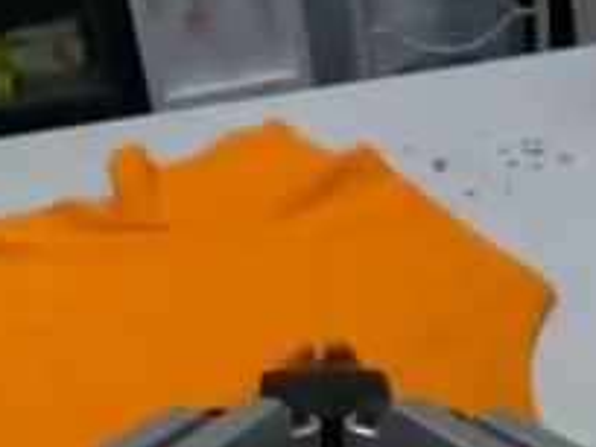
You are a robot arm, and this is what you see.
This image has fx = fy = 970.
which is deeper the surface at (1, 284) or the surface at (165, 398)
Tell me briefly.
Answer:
The more distant is the surface at (1, 284).
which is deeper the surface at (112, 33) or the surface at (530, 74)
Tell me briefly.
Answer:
The more distant is the surface at (112, 33).
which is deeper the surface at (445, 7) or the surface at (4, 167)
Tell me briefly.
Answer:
The more distant is the surface at (445, 7).
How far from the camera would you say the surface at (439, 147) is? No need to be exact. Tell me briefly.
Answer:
Depth: 583 mm.
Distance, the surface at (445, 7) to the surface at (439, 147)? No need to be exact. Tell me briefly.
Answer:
My estimate is 1540 mm.
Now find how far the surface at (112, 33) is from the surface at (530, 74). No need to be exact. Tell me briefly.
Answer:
About 1359 mm apart.
